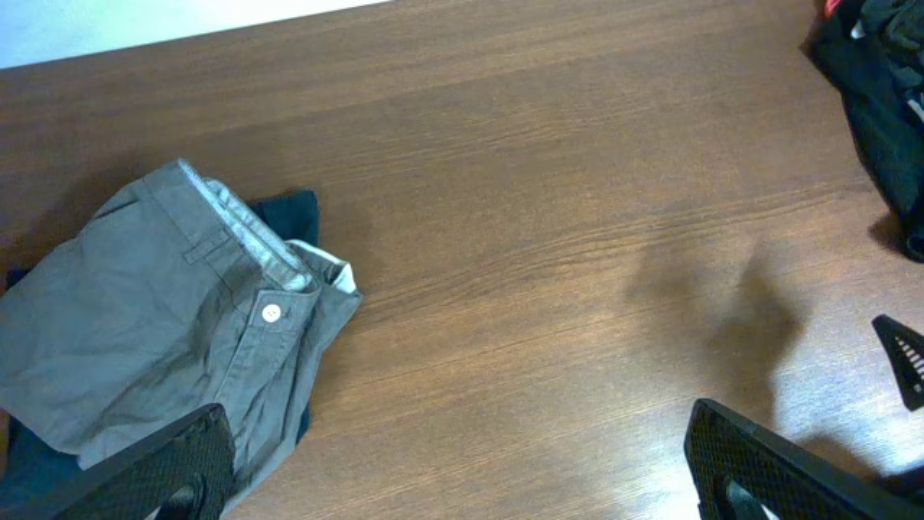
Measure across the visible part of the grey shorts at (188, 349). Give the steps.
Actual span: about 26.6 cm
Opposite edges: (44, 258), (304, 423)
Span in pixels = sqrt((304 - 44)^2 + (423 - 258)^2) = 308 px
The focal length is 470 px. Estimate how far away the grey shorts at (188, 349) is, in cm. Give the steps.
Distance = focal length * actual span / span in pixels = 470 * 26.6 / 308 = 40.6 cm
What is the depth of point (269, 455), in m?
0.408
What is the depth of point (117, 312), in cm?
40.7
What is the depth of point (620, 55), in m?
0.627
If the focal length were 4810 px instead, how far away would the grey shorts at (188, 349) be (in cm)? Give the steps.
Distance = focal length * actual span / span in pixels = 4810 * 26.6 / 308 = 415.4 cm
